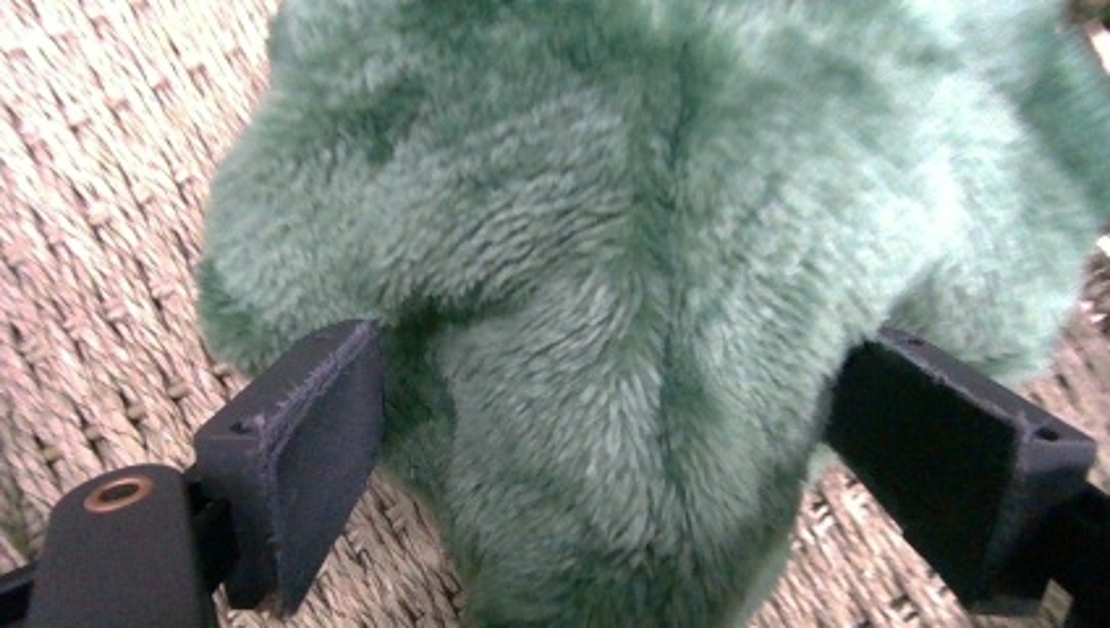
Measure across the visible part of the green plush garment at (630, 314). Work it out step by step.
Physical span ≈ 16.8 cm
Edge pixels: (202, 314), (1061, 314)
Apparent span = 1061 − 202 = 859 px
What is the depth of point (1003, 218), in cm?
10.6
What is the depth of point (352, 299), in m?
0.098
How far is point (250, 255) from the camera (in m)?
0.103
